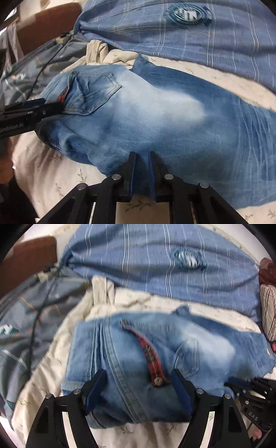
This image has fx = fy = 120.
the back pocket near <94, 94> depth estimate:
7 inches
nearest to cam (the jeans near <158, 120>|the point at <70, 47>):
the jeans near <158, 120>
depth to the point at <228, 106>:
5 inches
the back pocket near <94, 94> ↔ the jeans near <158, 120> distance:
4 inches
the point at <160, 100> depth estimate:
6 inches
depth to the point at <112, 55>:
13 inches
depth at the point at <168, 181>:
3 inches
